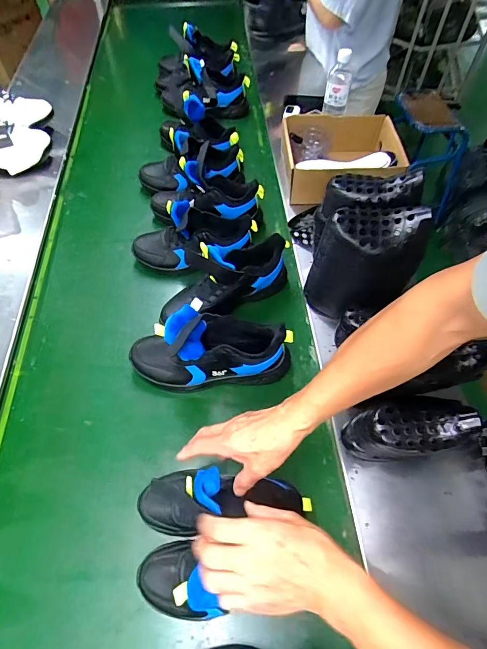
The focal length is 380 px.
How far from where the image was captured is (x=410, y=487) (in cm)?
58.5

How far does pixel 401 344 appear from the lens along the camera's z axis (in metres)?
0.40

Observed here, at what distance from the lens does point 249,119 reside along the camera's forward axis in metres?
1.16

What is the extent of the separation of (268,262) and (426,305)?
405mm

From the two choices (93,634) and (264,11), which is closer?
(93,634)

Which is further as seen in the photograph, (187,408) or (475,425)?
(187,408)

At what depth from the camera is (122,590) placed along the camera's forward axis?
538 mm

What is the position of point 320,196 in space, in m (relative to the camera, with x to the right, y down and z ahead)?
(0.181, -0.302, 0.896)

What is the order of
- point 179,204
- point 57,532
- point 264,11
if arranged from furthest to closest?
1. point 264,11
2. point 179,204
3. point 57,532

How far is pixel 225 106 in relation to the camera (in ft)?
3.71

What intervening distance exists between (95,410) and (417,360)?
53.9 cm

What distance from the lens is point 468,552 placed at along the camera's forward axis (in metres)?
0.55

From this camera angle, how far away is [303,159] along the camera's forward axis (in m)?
0.96

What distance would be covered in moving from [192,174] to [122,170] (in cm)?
35.8

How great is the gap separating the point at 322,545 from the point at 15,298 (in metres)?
0.74

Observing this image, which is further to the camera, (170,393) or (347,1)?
(347,1)

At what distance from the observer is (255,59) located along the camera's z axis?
4.840ft

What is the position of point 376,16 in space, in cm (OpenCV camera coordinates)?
(36.3, -84.1, 103.8)

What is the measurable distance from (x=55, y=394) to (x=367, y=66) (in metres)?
1.27

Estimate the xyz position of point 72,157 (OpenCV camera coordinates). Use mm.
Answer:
(-506, -494, 1123)

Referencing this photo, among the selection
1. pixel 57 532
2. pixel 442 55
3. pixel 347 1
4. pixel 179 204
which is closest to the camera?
pixel 57 532

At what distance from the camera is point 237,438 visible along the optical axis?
476 mm

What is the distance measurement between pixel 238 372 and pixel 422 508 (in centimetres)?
34.9
